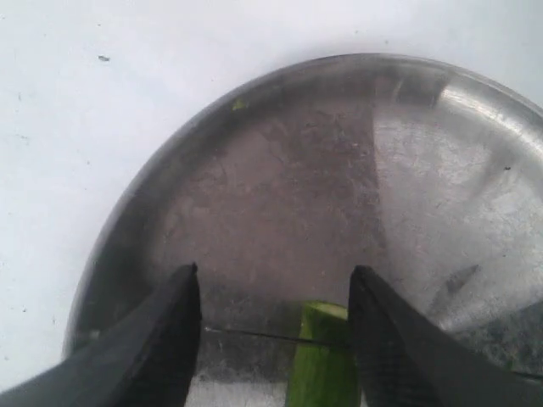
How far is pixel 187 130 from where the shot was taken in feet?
0.564

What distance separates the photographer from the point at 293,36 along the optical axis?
197mm

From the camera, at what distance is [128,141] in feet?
0.577

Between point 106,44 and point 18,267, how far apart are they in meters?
0.101

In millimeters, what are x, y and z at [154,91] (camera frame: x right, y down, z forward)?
(-51, -41, 184)

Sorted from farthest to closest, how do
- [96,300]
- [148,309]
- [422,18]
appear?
[422,18] → [96,300] → [148,309]

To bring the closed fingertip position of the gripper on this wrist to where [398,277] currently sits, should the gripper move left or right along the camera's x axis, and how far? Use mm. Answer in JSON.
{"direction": "right", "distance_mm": 50}

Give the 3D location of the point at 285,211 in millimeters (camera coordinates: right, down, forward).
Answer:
(6, 11, 167)

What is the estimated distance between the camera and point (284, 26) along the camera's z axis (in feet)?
0.650

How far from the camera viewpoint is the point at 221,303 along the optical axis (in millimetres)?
157

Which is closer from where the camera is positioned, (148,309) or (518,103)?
(148,309)

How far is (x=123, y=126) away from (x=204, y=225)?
5.7 cm

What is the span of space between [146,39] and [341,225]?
120 mm

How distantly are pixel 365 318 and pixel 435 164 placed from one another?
0.098 meters

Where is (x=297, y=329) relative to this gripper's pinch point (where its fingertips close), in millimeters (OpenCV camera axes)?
(9, 23, 38)

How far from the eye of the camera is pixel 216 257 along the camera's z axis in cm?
16.1

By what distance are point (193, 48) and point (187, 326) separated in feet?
0.431

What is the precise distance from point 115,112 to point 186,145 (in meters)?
0.037

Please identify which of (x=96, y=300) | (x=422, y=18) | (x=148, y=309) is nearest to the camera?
(x=148, y=309)

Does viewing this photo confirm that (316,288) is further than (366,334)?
Yes

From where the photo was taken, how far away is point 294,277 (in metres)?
0.163

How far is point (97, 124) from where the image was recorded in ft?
0.584

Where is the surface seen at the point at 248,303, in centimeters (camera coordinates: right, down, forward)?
(-0.8, 4.5, 15.8)

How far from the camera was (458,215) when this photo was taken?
0.176m

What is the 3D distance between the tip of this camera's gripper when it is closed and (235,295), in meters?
0.043

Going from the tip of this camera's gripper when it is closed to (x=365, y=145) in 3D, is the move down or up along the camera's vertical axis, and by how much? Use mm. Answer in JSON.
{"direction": "up", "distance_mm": 49}

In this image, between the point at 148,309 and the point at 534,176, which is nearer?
the point at 148,309
